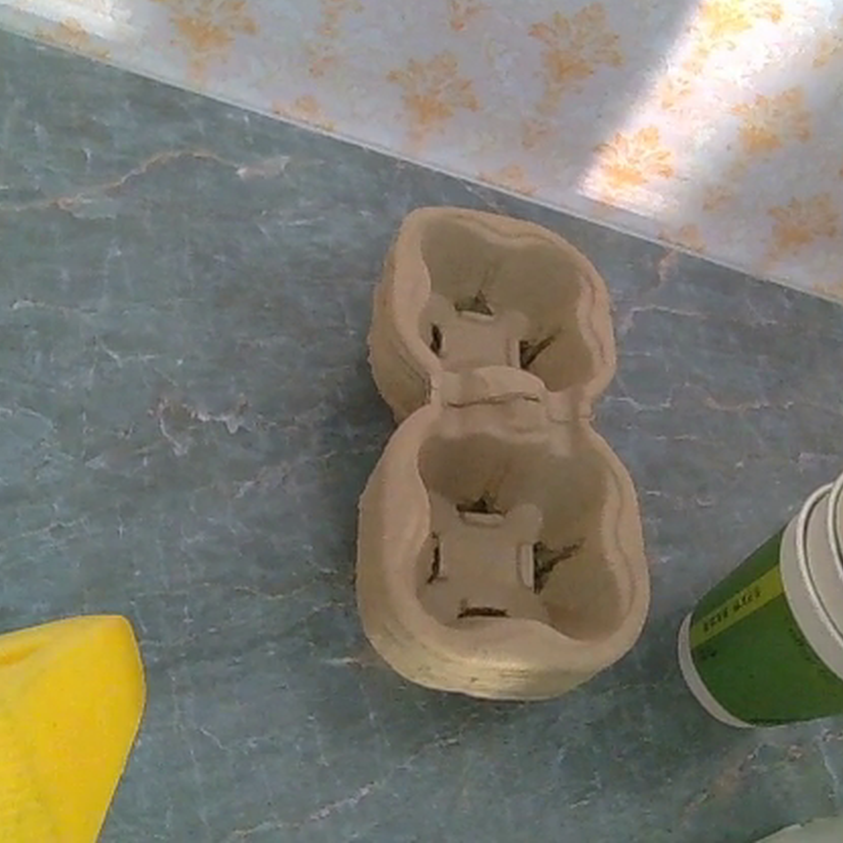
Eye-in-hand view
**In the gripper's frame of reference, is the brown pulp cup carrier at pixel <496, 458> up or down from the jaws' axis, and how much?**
0.108 m down

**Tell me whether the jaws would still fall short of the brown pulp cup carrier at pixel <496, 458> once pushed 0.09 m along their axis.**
yes

